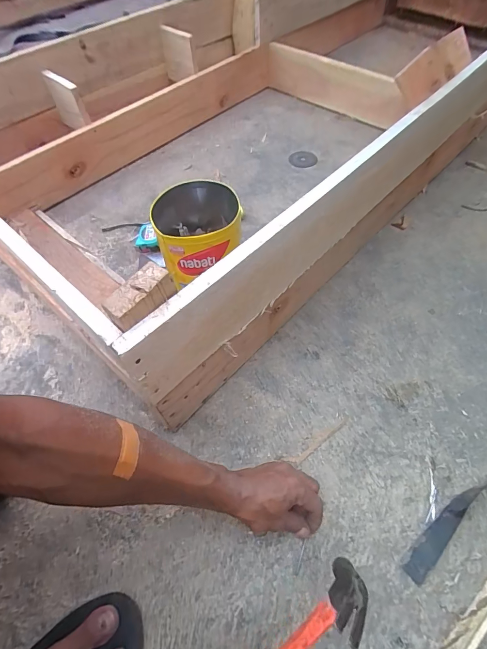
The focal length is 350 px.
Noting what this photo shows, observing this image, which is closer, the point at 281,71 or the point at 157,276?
the point at 157,276

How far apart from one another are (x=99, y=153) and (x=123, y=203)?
0.457 ft

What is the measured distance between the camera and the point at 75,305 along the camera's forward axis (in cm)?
36.7

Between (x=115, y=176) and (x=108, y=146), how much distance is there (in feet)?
0.23

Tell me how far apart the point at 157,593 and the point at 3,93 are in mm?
960

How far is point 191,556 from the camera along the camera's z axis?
448 millimetres

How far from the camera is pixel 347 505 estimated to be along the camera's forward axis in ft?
1.56

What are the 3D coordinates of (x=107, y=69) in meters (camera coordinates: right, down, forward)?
(-0.328, -0.612, 0.833)

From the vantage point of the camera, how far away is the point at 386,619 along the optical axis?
407mm

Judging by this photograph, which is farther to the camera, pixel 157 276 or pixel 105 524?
pixel 105 524

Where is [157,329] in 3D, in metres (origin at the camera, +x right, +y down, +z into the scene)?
(-0.086, 0.005, 0.348)

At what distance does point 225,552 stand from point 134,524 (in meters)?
0.13

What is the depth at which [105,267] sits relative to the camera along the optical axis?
70.2 centimetres

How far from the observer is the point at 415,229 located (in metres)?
0.75

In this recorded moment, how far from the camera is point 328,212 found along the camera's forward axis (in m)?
0.49

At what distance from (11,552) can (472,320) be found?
0.79 metres

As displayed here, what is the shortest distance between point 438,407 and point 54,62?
1058 mm

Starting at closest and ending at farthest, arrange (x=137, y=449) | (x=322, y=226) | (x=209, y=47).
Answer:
(x=137, y=449) < (x=322, y=226) < (x=209, y=47)

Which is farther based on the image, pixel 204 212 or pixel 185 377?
pixel 204 212

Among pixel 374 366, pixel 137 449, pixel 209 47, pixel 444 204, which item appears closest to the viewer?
pixel 137 449

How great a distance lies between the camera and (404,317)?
0.63 meters

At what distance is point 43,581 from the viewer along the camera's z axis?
43.9cm

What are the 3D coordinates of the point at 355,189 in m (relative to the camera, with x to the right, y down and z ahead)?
(0.167, -0.201, 0.518)
